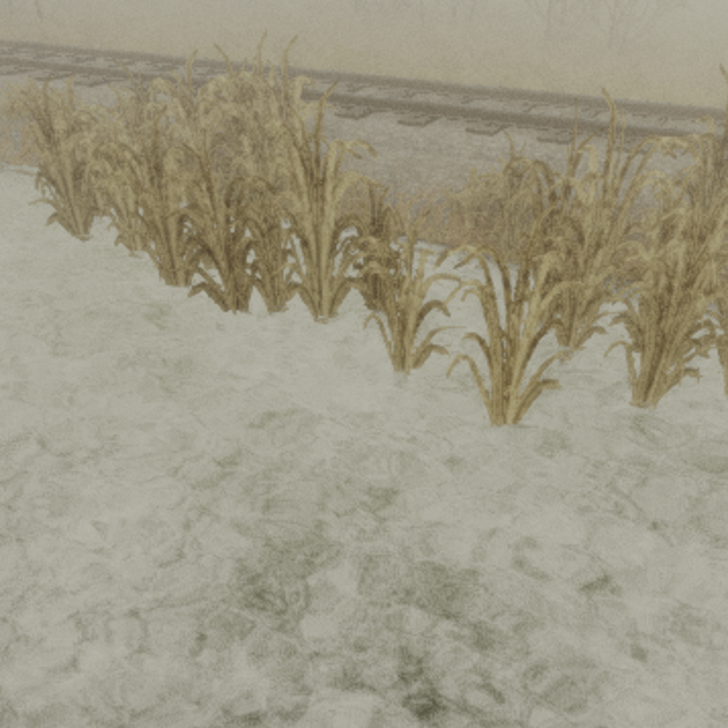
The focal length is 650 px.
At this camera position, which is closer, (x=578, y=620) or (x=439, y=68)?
(x=578, y=620)

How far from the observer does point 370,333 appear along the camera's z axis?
255 inches

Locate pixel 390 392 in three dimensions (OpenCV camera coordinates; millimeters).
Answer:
(237, 276, 5583)

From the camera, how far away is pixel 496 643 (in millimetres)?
3341

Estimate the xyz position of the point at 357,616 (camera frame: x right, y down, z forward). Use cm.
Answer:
(-3, 144, 353)

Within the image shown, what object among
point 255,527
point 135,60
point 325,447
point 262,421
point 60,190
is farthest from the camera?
point 135,60

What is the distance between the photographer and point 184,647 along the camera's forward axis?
3.38 m

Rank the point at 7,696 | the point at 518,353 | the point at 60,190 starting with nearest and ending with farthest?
1. the point at 7,696
2. the point at 518,353
3. the point at 60,190

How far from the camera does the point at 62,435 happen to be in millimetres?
5113

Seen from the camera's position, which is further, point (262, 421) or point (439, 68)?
point (439, 68)

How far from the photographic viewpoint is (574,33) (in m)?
19.5

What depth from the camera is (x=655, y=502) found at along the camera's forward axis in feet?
14.1

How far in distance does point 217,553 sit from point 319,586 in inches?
27.8

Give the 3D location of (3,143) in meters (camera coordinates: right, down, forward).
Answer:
(-5.45, -3.22, 10.89)

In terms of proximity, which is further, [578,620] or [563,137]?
[563,137]

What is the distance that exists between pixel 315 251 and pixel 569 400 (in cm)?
257

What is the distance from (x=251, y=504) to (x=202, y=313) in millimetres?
3052

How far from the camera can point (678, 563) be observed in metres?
3.80

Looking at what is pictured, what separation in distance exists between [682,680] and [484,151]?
23.4 ft

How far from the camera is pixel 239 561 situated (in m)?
3.92

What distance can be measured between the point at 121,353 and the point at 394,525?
3.35 meters

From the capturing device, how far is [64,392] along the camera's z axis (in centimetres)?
565

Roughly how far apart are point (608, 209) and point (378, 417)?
2.61m
